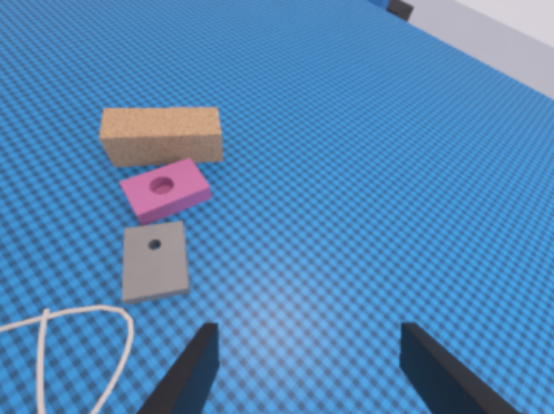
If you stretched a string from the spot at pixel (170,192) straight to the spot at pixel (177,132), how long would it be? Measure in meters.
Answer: approx. 0.06m
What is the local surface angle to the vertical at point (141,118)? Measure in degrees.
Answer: approx. 90 deg
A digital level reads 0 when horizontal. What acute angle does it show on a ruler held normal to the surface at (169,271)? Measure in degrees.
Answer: approx. 90 deg
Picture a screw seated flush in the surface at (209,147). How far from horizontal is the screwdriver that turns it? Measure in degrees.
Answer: approx. 0 deg
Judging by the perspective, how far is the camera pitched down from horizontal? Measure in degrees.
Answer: approx. 53 deg
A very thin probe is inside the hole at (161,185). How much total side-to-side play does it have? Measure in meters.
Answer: approx. 0.02m
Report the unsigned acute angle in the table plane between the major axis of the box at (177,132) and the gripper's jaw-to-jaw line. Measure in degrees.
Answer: approx. 12 deg
